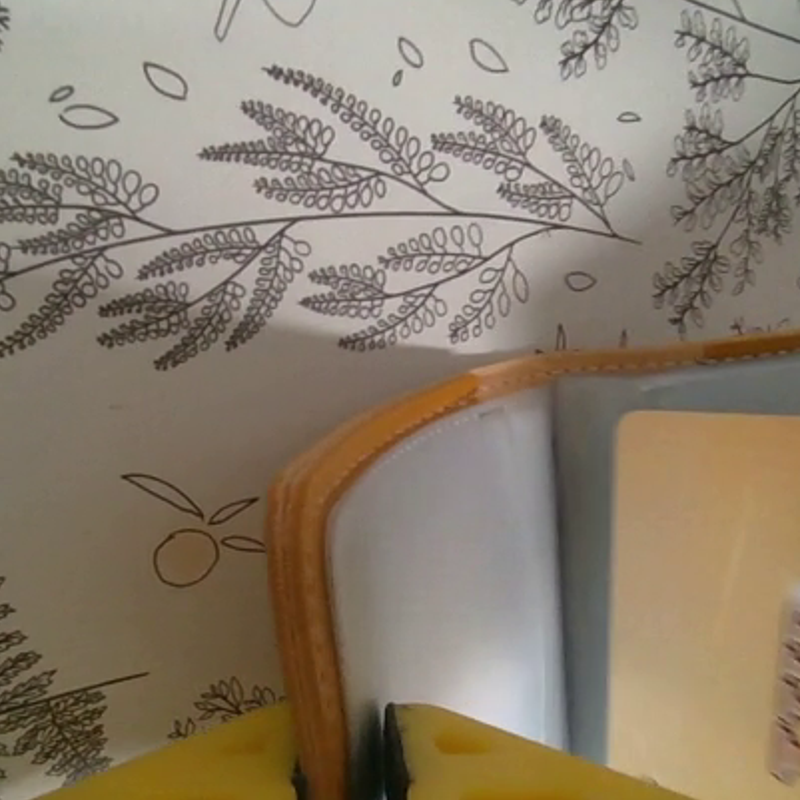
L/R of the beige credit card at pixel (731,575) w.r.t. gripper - right
